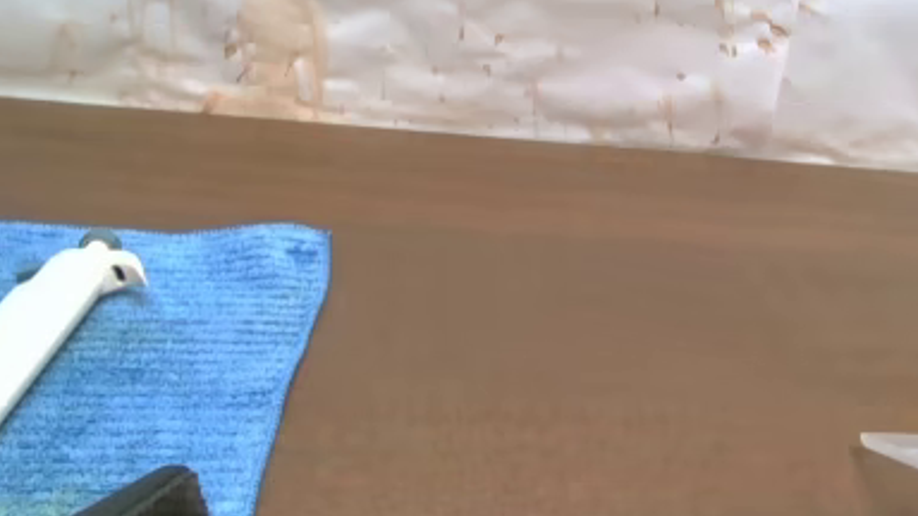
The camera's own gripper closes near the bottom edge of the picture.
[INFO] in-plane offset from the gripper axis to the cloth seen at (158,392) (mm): left by 188 / down by 139
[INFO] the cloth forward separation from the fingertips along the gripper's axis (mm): 184
